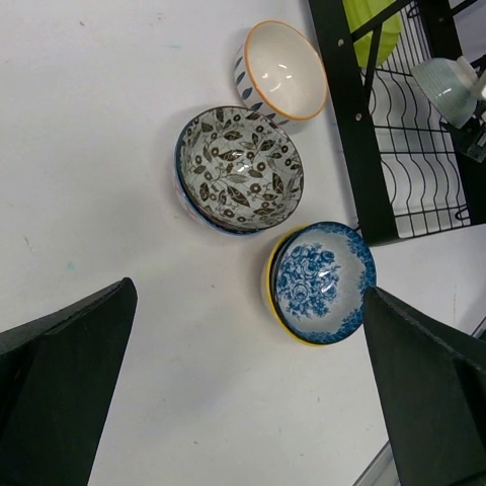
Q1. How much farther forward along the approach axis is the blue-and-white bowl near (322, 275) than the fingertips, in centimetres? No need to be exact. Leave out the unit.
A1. 17

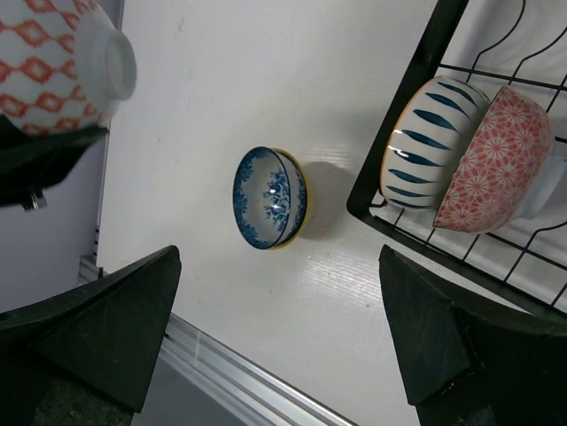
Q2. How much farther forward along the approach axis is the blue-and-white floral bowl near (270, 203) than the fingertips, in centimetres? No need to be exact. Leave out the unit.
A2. 22

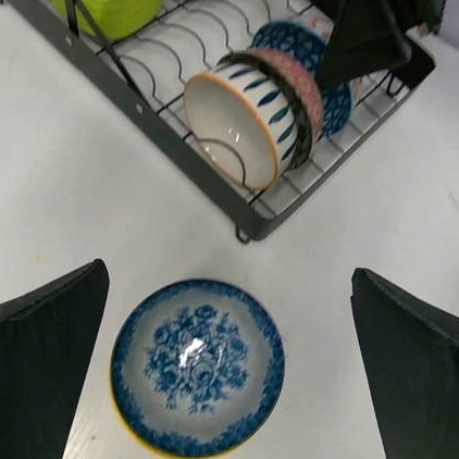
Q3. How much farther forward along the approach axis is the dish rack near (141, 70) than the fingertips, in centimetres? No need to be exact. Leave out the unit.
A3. 32

